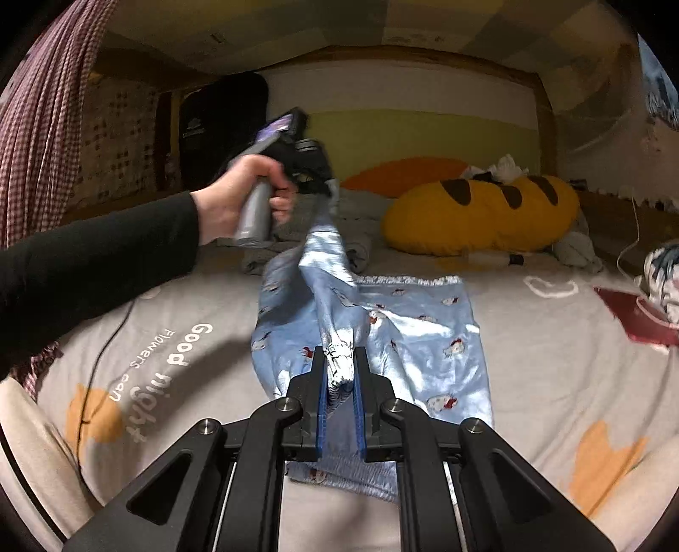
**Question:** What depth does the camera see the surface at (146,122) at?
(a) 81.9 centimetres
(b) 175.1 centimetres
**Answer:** (a) 81.9 centimetres

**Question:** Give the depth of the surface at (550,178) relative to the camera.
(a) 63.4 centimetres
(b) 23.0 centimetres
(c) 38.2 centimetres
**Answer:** (a) 63.4 centimetres

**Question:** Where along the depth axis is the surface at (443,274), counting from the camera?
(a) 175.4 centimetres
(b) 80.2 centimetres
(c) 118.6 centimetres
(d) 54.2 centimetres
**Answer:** (d) 54.2 centimetres

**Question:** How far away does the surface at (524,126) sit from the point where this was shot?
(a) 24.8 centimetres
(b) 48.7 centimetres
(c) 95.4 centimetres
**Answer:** (c) 95.4 centimetres

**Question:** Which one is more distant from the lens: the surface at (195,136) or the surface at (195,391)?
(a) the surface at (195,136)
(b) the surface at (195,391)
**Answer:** (a) the surface at (195,136)

